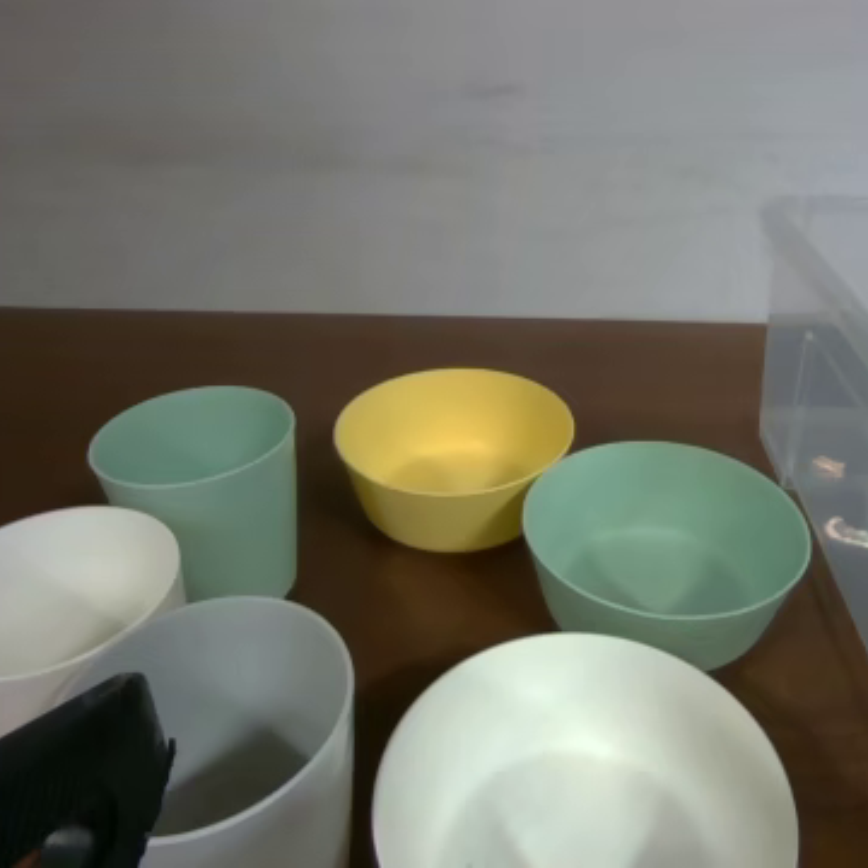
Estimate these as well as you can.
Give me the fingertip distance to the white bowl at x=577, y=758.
19.6 centimetres
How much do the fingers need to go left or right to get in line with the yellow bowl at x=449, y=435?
5.5 centimetres to the left
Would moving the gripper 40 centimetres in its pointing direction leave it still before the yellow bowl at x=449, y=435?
No
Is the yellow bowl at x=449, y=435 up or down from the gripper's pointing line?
Down
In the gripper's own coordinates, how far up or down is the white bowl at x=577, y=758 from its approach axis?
15.0 centimetres down
